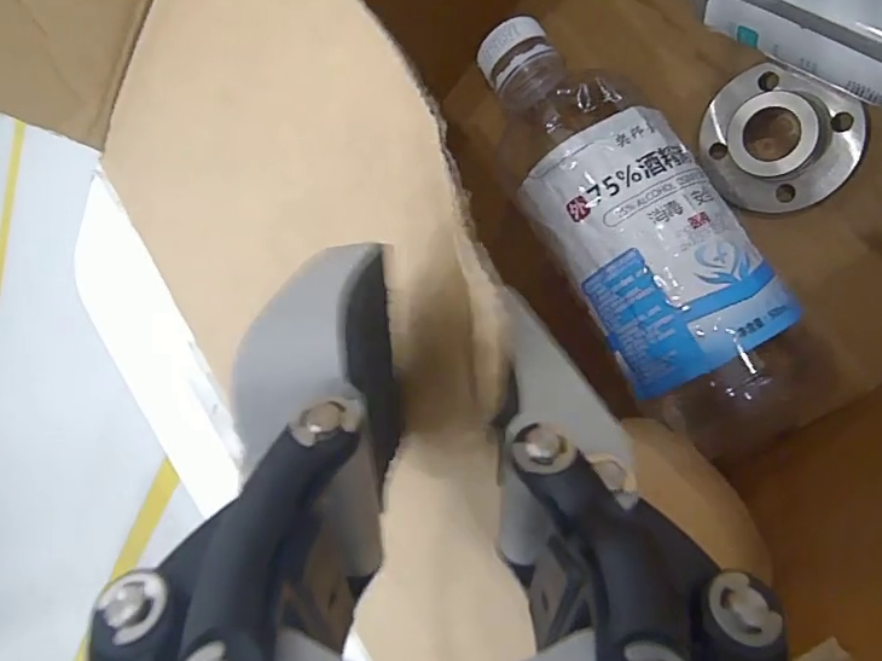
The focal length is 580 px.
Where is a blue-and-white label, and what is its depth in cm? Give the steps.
Pixel: (679, 289)
Opposite edges: (583, 290), (725, 205)
Size in the image = √((725 − 583)² + (290 − 205)²) = 165 px
Physical size ≈ 5.6 cm
Depth = focal length × physical size / size in the image = 580 × 5.6 / 165 = 19.7 cm
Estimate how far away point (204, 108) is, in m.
0.173
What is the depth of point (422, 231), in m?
0.127
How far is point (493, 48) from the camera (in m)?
0.231
